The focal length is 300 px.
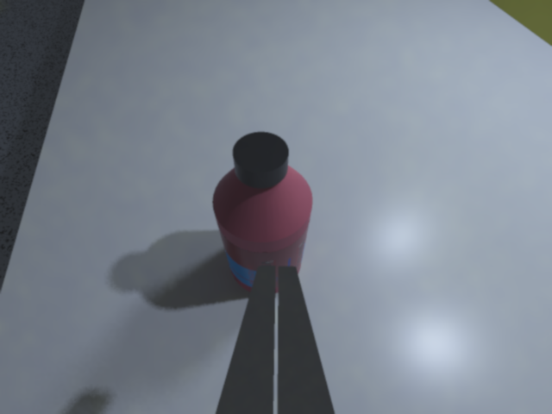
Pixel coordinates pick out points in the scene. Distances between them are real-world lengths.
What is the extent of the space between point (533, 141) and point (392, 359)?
325 mm

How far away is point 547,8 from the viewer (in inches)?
19.08

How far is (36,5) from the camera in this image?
188.1cm

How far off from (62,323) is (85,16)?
536mm

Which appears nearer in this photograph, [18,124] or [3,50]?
[18,124]

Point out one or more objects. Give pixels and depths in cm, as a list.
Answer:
- bottle (262,208): 17.0 cm

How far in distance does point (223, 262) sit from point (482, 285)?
22.8 centimetres

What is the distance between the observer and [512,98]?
0.41 m

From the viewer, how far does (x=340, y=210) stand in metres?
0.31

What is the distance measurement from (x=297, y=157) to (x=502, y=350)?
252 millimetres

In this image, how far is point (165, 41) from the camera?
48.4 centimetres

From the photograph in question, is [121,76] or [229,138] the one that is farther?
[121,76]

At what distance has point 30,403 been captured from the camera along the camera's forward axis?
212 mm

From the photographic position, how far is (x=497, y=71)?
44.7 cm

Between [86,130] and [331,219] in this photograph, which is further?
[86,130]

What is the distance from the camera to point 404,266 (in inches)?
10.73

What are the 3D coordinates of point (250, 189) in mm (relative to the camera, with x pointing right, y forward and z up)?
(-14, 167, 10)

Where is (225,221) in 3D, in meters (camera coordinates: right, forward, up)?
(-0.030, 0.181, -0.008)
